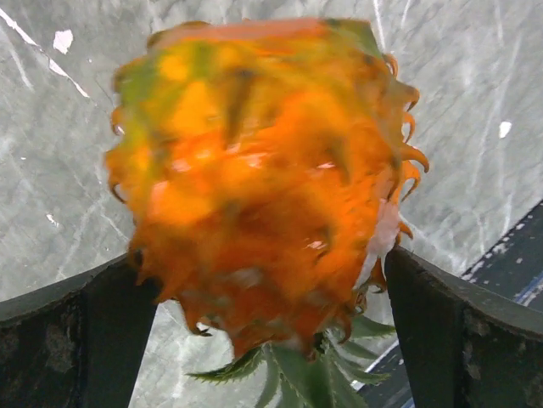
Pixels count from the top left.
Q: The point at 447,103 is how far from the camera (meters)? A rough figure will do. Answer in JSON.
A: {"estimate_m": 0.21}
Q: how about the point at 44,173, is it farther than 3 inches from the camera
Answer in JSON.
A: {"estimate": true}
